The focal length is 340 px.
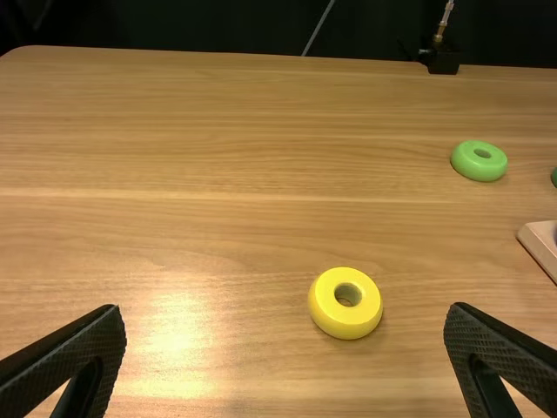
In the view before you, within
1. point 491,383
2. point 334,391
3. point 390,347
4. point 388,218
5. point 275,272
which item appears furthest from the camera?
point 388,218

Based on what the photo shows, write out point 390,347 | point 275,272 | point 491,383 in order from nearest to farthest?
point 491,383 < point 390,347 < point 275,272

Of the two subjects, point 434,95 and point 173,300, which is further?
point 434,95

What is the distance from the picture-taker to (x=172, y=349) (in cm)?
20.7

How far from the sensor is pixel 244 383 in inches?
7.67

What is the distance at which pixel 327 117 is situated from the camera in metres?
0.423

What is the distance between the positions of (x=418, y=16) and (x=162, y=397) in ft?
2.143

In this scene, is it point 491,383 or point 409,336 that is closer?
point 491,383

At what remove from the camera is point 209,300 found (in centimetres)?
23.2

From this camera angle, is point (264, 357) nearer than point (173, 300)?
Yes

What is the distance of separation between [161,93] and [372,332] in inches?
15.39

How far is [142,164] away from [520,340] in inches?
13.22

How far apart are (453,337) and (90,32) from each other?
70.1 cm

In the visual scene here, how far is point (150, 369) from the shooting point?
0.648ft

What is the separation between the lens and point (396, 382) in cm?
19.9

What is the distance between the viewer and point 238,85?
1.566 ft

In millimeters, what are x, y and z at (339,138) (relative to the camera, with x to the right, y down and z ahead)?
(67, -78, 389)

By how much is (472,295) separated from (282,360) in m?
0.147

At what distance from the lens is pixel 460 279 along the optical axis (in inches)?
10.06

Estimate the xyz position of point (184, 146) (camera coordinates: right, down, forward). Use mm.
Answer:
(-103, -65, 363)

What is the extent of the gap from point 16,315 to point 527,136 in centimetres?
53.9

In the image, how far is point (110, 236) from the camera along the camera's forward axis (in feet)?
0.883

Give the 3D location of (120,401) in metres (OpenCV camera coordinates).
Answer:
(-0.088, 0.107, 0.185)
